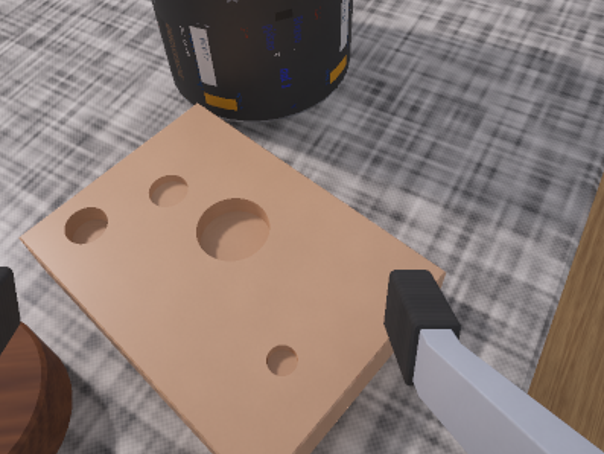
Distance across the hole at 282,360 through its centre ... 0.8 centimeters
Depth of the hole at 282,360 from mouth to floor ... 0.3 centimeters
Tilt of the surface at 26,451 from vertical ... 1 deg
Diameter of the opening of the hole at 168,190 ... 1.3 centimeters
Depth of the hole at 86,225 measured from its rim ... 0.7 centimeters
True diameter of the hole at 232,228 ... 2.2 centimeters
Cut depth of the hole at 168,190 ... 0.4 centimeters
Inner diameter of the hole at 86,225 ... 1.3 centimeters
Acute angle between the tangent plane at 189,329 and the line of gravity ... 90 deg
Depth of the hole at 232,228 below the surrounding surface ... 0.7 centimeters
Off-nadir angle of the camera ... 32 deg
